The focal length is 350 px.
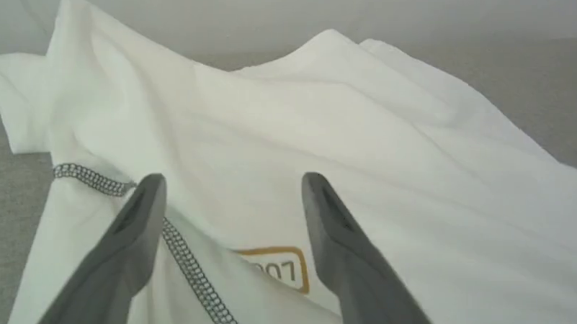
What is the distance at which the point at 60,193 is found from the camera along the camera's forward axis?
0.600 feet

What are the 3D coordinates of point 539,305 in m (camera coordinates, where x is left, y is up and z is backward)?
(-0.131, -0.075, -0.204)

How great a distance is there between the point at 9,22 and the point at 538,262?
45.3cm

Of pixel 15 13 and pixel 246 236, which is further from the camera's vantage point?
pixel 15 13

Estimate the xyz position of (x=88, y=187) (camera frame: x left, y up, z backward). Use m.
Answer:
(0.113, -0.015, -0.192)

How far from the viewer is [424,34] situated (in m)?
0.477

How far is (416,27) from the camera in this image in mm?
464

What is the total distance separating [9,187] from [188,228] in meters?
0.103

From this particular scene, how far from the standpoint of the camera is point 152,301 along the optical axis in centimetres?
16.0

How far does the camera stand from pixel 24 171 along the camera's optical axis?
0.620ft

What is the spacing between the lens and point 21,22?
30.4cm

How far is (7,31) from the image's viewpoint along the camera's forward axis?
1.007 ft

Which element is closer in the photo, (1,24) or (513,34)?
(1,24)

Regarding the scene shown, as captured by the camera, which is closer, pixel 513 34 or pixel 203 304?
pixel 203 304

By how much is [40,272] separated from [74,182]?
53mm

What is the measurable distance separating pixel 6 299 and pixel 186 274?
0.079 m

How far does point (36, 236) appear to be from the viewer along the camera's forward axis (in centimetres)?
16.6

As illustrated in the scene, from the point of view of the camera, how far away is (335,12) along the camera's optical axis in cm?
40.6

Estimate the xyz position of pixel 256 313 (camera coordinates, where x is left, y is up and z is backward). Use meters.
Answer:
(0.015, -0.070, -0.169)

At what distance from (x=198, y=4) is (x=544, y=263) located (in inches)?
13.54

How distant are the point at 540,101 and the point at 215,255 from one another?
36.1cm

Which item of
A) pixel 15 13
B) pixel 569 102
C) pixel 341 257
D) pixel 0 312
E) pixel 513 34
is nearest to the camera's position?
pixel 341 257

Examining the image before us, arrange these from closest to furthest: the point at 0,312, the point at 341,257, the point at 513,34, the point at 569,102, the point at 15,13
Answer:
1. the point at 341,257
2. the point at 0,312
3. the point at 15,13
4. the point at 569,102
5. the point at 513,34
